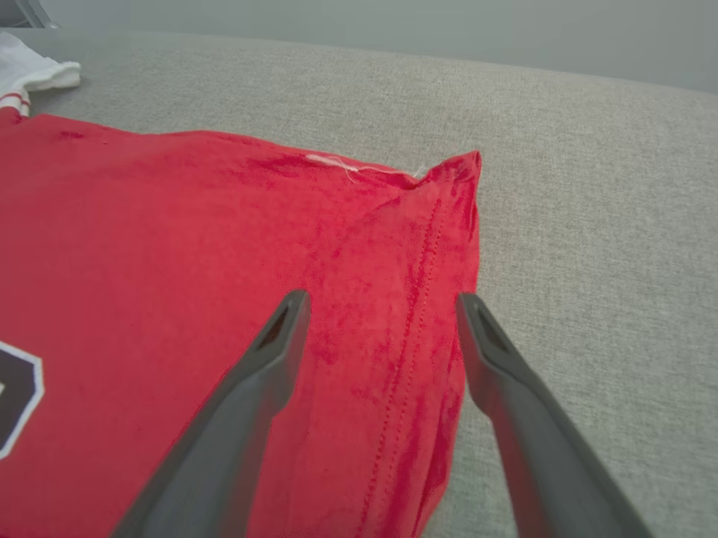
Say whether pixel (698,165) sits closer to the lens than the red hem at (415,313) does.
no

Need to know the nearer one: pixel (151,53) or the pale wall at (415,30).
pixel (151,53)

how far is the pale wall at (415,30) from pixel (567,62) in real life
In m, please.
0.186

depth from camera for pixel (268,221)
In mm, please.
175

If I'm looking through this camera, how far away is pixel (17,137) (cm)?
21.8

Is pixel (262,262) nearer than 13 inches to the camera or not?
yes

